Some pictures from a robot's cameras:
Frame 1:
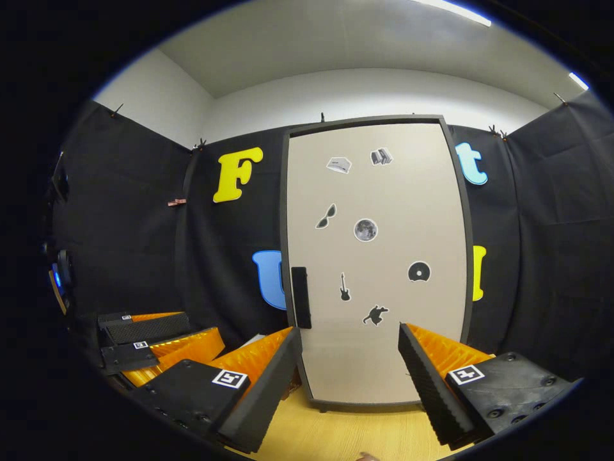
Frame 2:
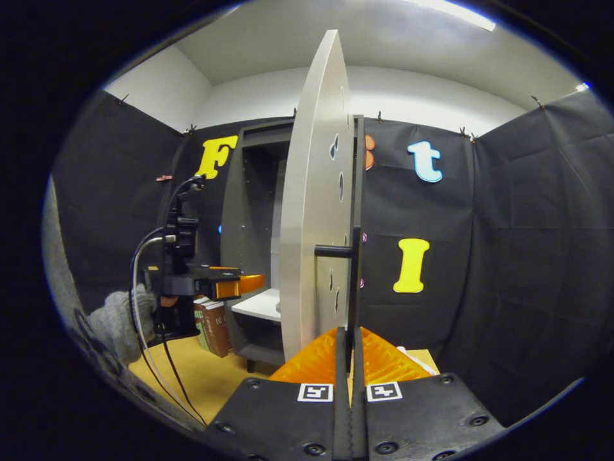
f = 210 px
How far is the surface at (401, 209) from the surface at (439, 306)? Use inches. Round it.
I'd say 24 in.
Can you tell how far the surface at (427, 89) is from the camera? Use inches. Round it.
36 in from the camera.
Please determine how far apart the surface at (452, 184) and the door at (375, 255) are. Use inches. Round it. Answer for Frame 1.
Around 9 in, point to point.
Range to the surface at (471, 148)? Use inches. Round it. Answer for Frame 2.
Maybe 31 in.
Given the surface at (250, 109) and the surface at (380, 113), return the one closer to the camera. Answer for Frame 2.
The surface at (380, 113) is closest.
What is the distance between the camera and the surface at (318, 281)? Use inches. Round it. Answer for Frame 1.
Its depth is about 16 in.
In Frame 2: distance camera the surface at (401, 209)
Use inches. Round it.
Looks like 34 in.
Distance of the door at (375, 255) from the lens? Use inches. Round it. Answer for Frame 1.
Close to 14 in.
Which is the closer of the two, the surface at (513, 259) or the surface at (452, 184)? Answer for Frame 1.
the surface at (452, 184)
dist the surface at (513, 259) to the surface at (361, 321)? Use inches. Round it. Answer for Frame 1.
Roughly 33 in in a straight line.
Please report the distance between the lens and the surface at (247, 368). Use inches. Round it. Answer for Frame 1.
It's roughly 3 in from the lens.
